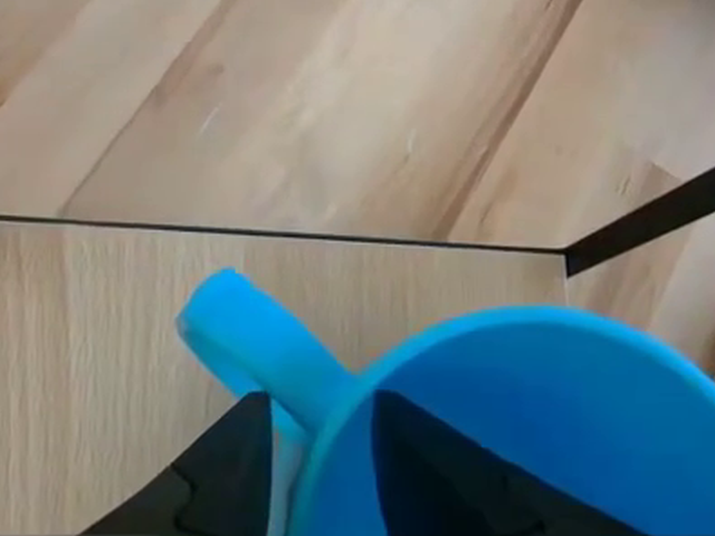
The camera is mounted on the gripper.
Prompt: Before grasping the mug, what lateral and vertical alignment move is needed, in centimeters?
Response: right 4.5cm; up 0.3cm

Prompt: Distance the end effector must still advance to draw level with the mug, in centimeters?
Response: 0.7cm

